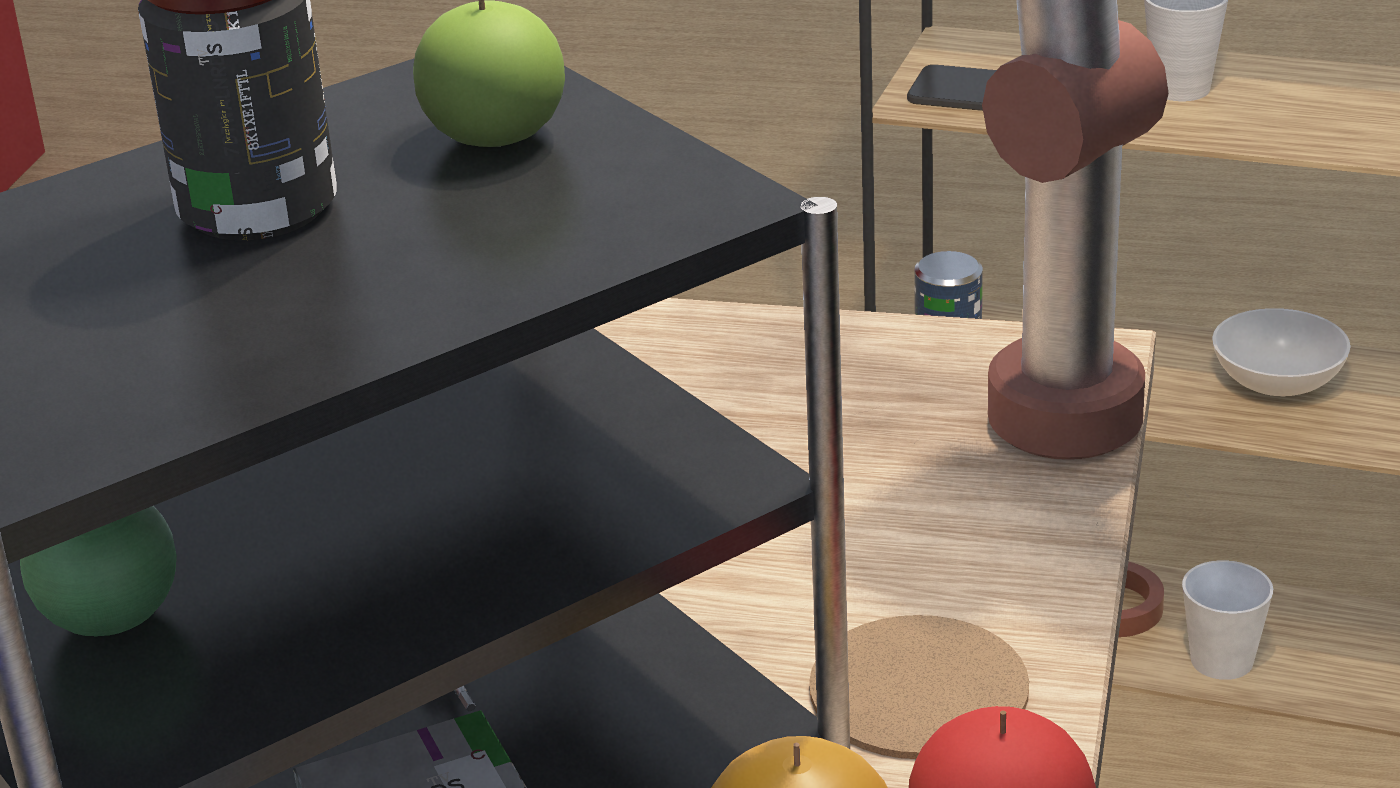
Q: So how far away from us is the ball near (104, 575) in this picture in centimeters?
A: approximately 92 centimeters
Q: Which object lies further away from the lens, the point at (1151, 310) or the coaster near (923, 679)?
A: the point at (1151, 310)
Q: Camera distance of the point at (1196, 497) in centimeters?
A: approximately 277 centimeters
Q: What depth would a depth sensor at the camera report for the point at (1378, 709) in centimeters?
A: approximately 243 centimeters
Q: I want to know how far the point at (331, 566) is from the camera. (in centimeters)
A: approximately 99 centimeters
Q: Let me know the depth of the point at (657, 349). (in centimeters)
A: approximately 141 centimeters
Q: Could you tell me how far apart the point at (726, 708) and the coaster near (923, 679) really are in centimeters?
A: approximately 10 centimeters
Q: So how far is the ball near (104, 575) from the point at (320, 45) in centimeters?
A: approximately 318 centimeters
